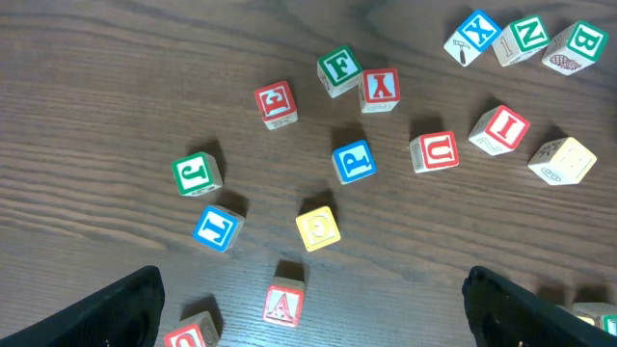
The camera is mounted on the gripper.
pixel (590,194) camera distance (meters) = 0.29
pixel (210,80) z distance from camera (meters) = 0.30
pixel (490,54) camera distance (meters) = 0.31
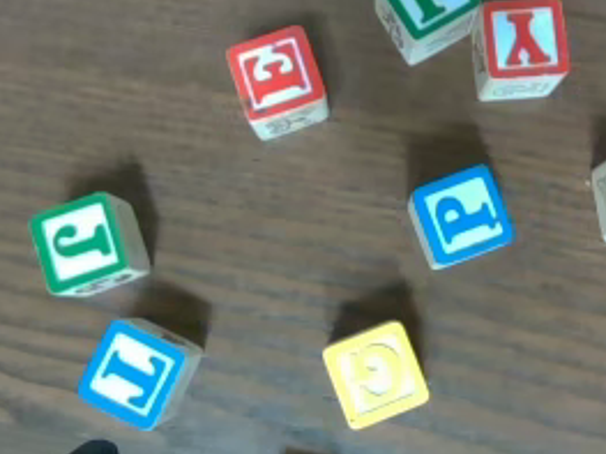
pixel (388,250) camera distance (meters) = 0.30
pixel (475,63) z distance from camera (meters) = 0.29
pixel (282,349) camera distance (meters) = 0.30
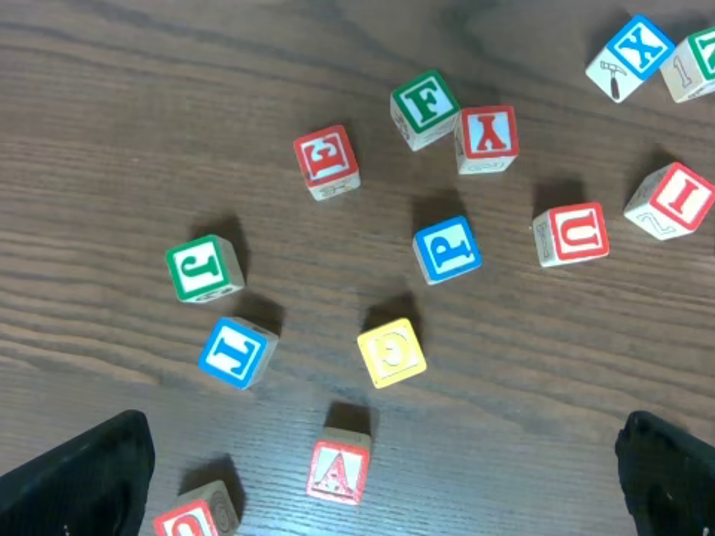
pixel (252,262) camera distance (meters) = 0.30
pixel (307,258) z distance from camera (meters) = 0.30
pixel (623,134) camera distance (meters) = 0.30
